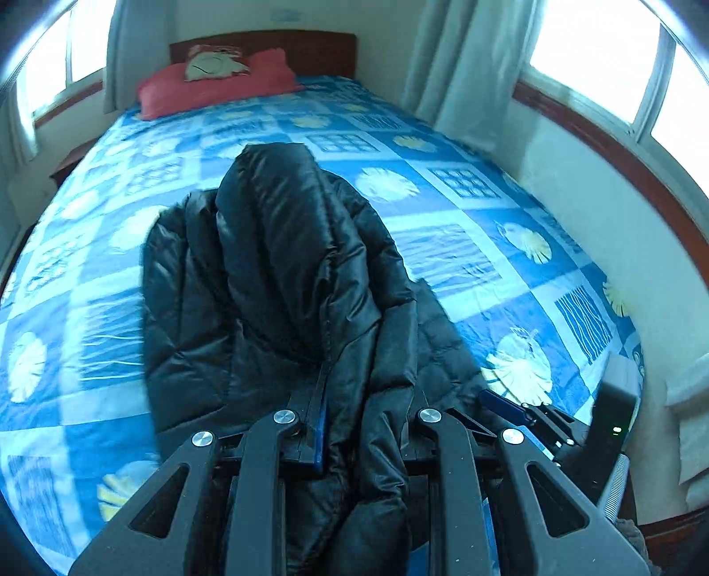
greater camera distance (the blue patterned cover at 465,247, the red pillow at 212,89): red pillow
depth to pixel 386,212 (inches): 18.6
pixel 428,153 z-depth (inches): 27.1
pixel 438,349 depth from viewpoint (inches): 10.5
